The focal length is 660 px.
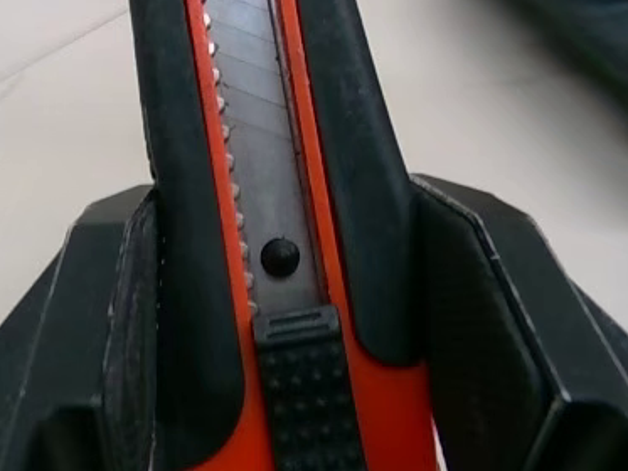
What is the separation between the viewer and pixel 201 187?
0.286 feet

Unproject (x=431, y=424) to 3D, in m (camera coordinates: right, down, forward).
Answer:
(0.014, 0.023, 0.083)

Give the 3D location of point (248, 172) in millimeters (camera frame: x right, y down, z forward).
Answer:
(-9, -8, 88)

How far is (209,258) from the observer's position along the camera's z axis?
0.277 feet

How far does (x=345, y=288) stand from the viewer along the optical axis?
0.278ft

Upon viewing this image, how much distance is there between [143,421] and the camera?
72mm

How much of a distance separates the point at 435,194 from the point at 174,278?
0.114 feet

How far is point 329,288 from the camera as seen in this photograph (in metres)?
0.084

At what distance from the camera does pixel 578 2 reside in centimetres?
22.8

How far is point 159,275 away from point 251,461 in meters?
0.026

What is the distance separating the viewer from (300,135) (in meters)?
0.090

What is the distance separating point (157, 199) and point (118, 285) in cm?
2.5

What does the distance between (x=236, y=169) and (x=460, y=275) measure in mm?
33

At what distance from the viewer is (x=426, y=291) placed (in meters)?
0.085

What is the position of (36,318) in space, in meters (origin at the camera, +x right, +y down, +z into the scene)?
(-0.028, 0.008, 0.064)

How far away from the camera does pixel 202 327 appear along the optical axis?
0.082m

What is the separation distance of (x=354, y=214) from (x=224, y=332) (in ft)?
0.073
